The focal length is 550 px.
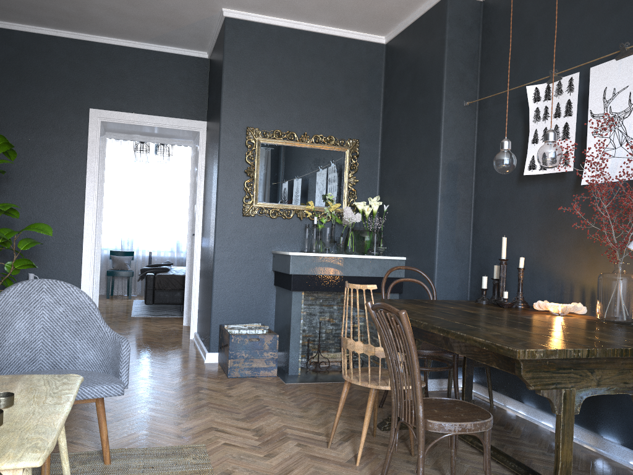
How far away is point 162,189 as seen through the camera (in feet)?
32.7

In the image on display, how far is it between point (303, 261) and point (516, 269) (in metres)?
1.57

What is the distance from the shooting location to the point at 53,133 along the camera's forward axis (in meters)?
5.32

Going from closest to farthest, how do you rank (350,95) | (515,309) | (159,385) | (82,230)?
(515,309), (159,385), (350,95), (82,230)

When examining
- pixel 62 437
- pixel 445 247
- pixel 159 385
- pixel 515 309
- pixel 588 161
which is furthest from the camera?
pixel 445 247

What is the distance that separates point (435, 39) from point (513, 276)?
1.92 m

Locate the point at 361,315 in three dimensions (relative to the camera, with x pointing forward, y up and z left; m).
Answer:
(5.04, -0.64, -0.41)

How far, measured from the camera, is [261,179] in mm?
4765

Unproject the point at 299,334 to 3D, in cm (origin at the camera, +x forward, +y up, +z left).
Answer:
(433, -70, 13)

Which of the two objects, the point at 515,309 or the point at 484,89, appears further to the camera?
the point at 484,89

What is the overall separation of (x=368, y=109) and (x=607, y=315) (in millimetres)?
3135

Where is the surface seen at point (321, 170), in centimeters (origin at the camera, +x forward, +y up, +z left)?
(493, 68, -5)

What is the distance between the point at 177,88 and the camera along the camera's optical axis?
223 inches

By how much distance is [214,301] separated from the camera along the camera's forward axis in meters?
4.68

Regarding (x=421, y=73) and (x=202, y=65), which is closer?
(x=421, y=73)

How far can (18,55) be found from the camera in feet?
17.1

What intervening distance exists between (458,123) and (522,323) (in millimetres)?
2121

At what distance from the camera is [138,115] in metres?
5.52

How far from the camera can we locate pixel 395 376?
2.17 meters

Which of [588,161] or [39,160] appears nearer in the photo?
[588,161]

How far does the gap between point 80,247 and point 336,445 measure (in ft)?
12.1

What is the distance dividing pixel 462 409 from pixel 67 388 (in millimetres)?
1456

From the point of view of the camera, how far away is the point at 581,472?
2619mm
